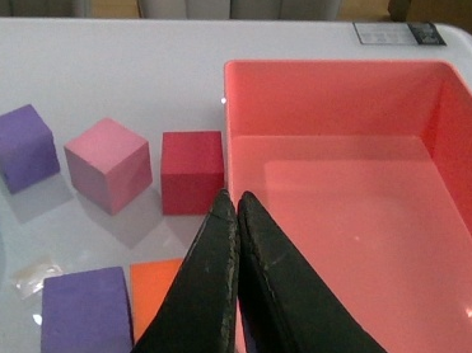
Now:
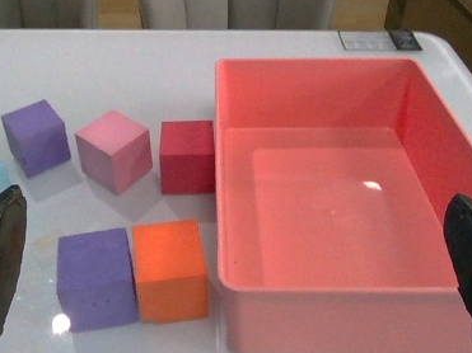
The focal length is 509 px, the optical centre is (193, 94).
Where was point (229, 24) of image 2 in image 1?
[231, 12]
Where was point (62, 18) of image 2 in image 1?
[53, 3]
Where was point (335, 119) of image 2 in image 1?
[356, 127]
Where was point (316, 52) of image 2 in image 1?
[330, 46]
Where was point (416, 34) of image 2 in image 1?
[438, 27]
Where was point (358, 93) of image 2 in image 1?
[383, 98]
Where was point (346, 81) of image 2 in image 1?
[371, 86]
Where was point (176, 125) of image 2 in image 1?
[179, 136]
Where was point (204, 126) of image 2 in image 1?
[211, 137]
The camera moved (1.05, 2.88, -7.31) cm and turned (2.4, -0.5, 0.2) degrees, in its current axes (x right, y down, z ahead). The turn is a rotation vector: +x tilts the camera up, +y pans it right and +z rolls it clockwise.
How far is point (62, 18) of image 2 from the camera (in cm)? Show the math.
In image 1: (53, 3)
Lens distortion: small
Without the rotation = (53, 3) rotated by (-2.4, 0.5, -0.2) degrees = (58, 26)
Shift in y = 26 - 18 = 8 px, too small to triangulate
Depth by eye: about 119.6 cm
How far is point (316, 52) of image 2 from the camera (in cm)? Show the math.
In image 1: (330, 46)
Lens distortion: small
Without the rotation = (330, 46) rotated by (-2.4, 0.5, -0.2) degrees = (334, 67)
Shift in x = 334 - 316 = 18 px
Pixels from centre = 334 - 193 = 141 px
Depth = (focal length * move right - pixels from centre * move ahead) / shift = (509 * 1.05 - 141 * (-7.31)) / 18 = (534.45 - (-1030.71)) / 18 = 1565.16 / 18 = 87.0 cm
